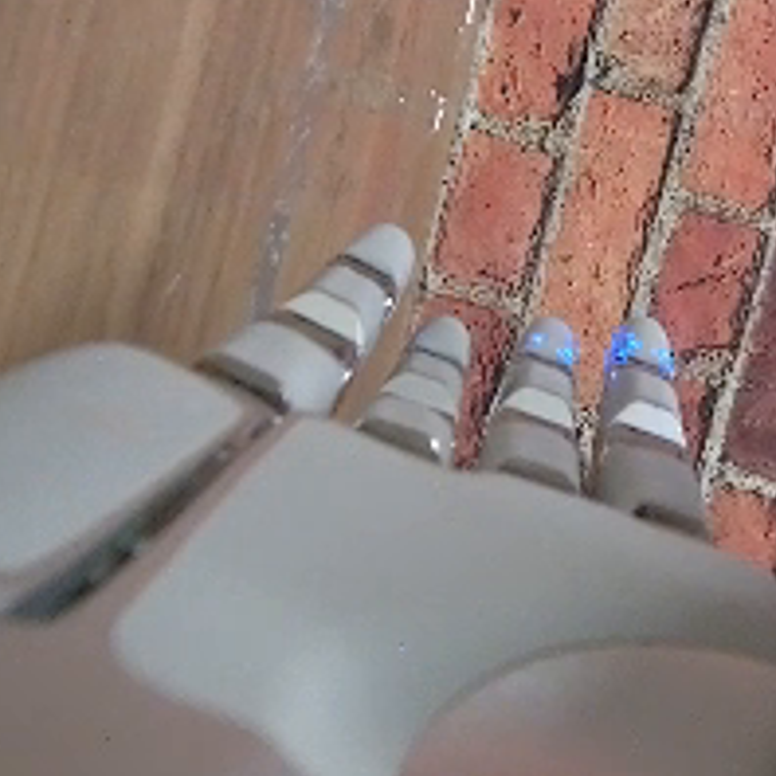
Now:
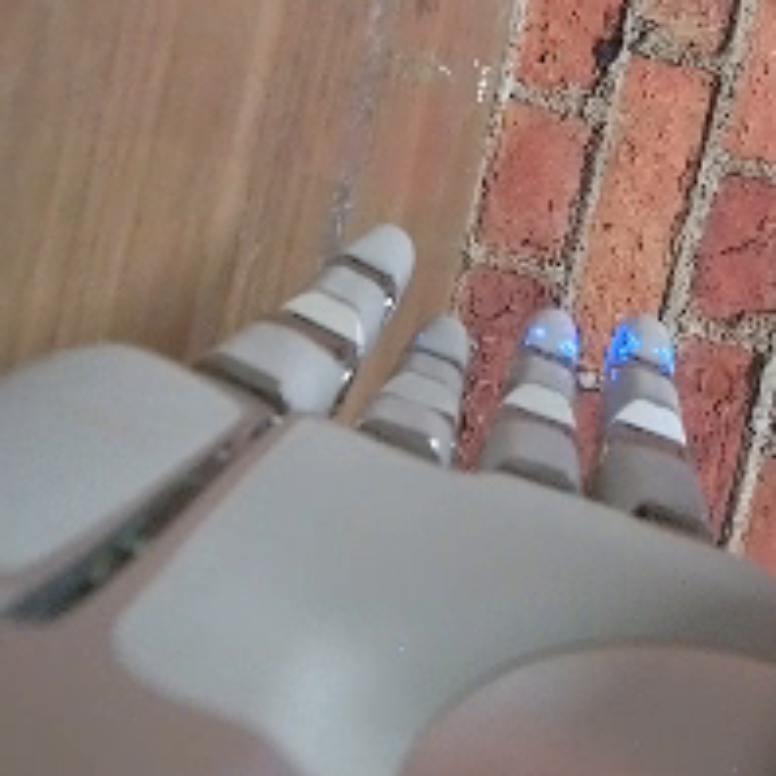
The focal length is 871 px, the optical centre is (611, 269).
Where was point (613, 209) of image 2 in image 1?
[571, 242]
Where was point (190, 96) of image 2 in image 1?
[96, 123]
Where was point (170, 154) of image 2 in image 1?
[72, 182]
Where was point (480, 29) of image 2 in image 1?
[439, 59]
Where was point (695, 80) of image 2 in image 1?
[656, 116]
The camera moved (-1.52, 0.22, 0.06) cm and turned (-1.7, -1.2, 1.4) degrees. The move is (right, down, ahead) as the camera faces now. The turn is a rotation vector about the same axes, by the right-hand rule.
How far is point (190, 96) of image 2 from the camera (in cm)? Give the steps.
Match in image 1: (96, 123)
Lens distortion: small, but non-square pixels can throw off triangulation
Estimated depth ≈ 17.1 cm
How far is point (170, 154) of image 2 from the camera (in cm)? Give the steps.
Match in image 1: (72, 182)
Lens distortion: small, but non-square pixels can throw off triangulation
Estimated depth ≈ 16.8 cm
